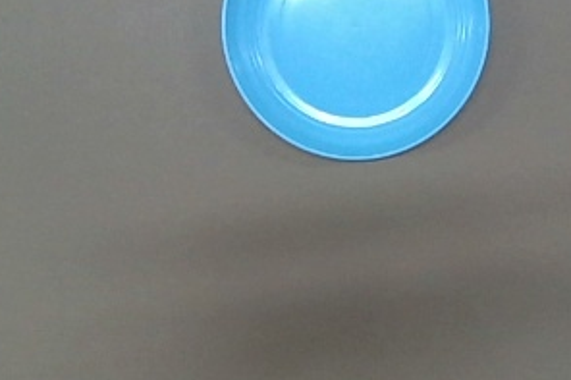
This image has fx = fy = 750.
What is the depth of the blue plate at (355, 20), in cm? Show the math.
True span: about 19.6 cm
Edge pixels: (222, 25), (489, 25)
Span in the image = 489 - 222 = 267 px
Depth = focal length * true span / span in the image = 750 * 19.6 / 267 = 55.1 cm
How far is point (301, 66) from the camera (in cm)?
57.0
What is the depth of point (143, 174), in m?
0.591
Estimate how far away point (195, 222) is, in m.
0.596
